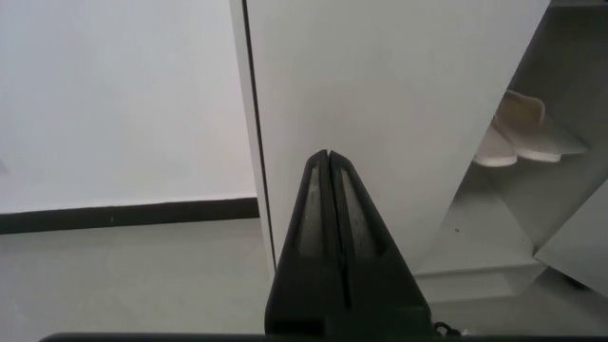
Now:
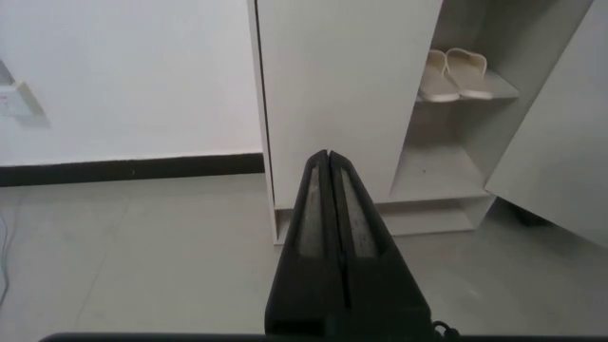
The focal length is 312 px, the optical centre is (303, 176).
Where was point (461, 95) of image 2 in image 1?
[519, 157]
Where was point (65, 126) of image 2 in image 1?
[27, 172]
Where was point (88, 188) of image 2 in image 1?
[61, 237]
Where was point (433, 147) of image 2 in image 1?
[466, 197]
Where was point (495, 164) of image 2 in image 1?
[550, 231]
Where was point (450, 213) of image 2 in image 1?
[486, 277]
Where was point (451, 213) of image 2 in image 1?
[488, 277]
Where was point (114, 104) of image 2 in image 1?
[84, 147]
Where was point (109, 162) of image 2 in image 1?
[84, 209]
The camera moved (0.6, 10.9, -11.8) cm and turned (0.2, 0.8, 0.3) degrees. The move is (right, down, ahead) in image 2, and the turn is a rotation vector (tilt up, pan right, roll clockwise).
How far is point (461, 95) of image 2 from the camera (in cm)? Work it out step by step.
Same point in image 1: (519, 157)
Lens distortion: small
Corrected for the turn = (519, 157) rotated by (-0.2, -0.8, -0.3) degrees = (512, 157)
Disparity in y = 157 - 95 = 62 px
Pixels from centre = 157 - 176 = -19 px
Depth = (focal length · move down - pixels from centre · move ahead) / disparity = (312 · 10.9 - (-19) · (-11.8)) / 62 = (3400.8 - 224.2) / 62 = 3176.6 / 62 = 51.2 cm
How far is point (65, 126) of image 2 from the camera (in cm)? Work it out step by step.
Same point in image 1: (27, 172)
Lens distortion: small
Corrected for the turn = (27, 172) rotated by (-0.2, -0.8, -0.3) degrees = (19, 175)
Disparity in y = 175 - 126 = 49 px
Pixels from centre = 175 - 176 = -1 px
Depth = (focal length · move down - pixels from centre · move ahead) / disparity = (312 · 10.9 - (-1) · (-11.8)) / 49 = (3400.8 - 11.8) / 49 = 3389 / 49 = 69.2 cm
